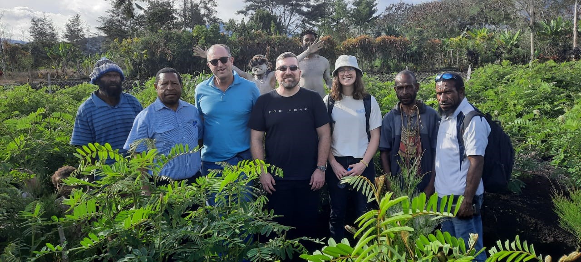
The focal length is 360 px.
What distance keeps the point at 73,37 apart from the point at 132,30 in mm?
14022

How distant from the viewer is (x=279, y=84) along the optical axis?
2.89 meters

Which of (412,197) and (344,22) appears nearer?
(412,197)

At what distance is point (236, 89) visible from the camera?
9.49 feet

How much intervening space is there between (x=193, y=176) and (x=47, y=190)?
1.26 meters

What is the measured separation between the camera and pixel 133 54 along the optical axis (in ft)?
61.7

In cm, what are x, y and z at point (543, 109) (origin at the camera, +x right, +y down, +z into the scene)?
(346, -29, 495)

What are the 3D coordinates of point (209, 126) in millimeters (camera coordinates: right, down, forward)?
(-634, -34, 2834)

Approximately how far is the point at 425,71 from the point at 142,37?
1546 centimetres

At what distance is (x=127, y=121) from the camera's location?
9.47ft

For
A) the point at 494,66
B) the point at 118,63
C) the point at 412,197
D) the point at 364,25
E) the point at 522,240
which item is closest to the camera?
the point at 412,197

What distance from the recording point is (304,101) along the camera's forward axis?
2.80 m

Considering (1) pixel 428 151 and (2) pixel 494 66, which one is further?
(2) pixel 494 66

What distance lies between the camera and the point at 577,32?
22.2m

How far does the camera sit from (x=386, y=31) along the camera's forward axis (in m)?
27.0

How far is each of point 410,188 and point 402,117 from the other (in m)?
0.78

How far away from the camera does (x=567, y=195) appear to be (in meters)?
3.67

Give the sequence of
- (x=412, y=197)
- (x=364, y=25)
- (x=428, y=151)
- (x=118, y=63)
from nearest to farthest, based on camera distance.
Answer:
(x=412, y=197) → (x=428, y=151) → (x=118, y=63) → (x=364, y=25)

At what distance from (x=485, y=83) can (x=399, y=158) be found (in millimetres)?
5155

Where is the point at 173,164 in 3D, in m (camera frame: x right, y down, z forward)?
(-0.81, 0.23, 2.52)

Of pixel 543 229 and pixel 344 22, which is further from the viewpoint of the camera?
pixel 344 22

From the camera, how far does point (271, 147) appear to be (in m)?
2.81

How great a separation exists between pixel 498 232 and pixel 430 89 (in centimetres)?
275
